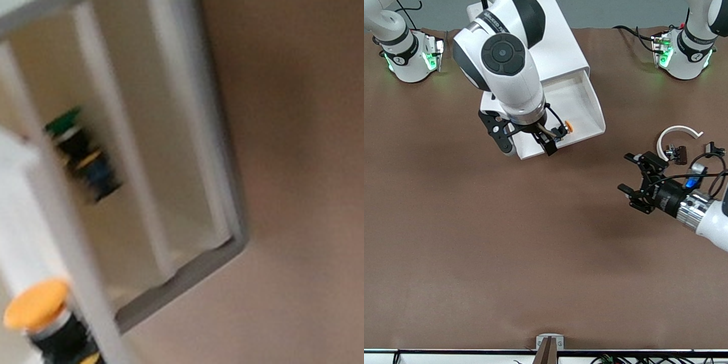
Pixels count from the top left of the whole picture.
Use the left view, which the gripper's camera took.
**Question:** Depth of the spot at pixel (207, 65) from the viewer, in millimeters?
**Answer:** about 537 mm

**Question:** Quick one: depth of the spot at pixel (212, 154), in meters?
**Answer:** about 0.570 m

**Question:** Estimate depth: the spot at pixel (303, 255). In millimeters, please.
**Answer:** about 561 mm

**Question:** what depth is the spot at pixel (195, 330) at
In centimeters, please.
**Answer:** about 84.4 cm

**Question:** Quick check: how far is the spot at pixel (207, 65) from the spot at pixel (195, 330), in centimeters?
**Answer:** about 41.7 cm

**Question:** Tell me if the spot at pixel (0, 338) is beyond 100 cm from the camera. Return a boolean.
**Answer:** false

